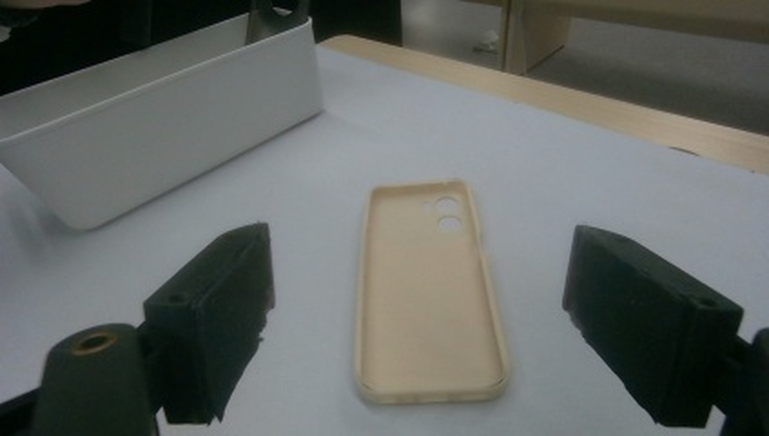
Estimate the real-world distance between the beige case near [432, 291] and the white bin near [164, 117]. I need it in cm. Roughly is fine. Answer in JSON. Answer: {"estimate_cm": 26}
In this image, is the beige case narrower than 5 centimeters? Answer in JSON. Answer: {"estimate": false}
